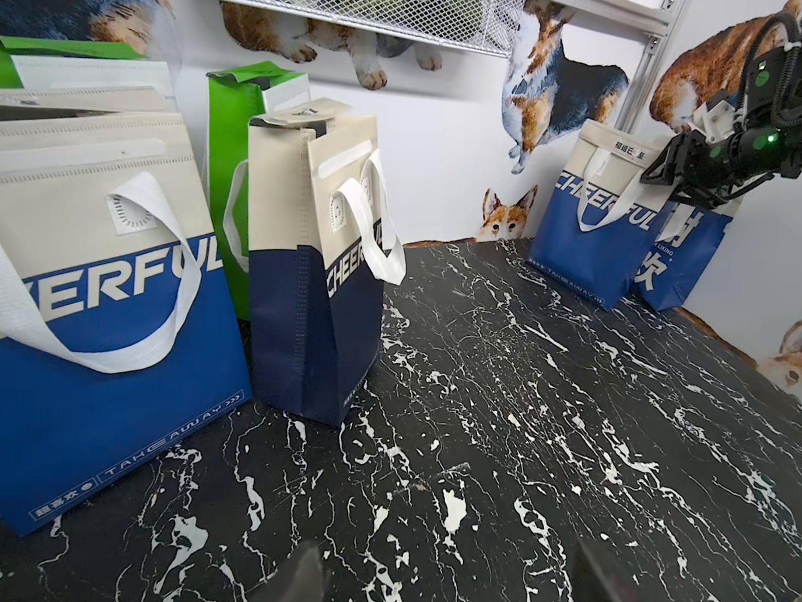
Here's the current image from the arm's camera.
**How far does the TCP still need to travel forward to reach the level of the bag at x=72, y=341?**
17.9 cm.

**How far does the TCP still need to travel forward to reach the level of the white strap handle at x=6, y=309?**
14.7 cm.

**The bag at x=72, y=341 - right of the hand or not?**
No.

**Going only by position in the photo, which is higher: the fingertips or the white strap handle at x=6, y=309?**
The white strap handle at x=6, y=309.

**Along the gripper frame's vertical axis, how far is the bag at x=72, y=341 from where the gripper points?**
Down by 3.5 cm.

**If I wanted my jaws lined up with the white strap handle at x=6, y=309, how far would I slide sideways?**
Left by 25.8 cm.

